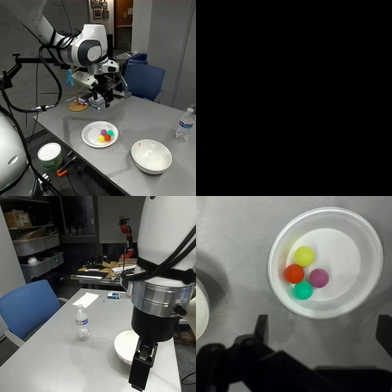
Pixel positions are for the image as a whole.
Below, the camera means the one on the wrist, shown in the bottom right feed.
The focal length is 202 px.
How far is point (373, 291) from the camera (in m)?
0.441
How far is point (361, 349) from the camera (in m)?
0.499
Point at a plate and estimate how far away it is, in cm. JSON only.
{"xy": [346, 264], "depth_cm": 41.2}
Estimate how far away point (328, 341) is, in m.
0.490
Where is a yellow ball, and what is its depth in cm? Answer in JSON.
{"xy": [304, 256], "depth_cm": 38.3}
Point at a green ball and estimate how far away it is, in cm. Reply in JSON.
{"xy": [302, 290], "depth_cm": 39.3}
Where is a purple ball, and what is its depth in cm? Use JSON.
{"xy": [319, 278], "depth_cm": 38.6}
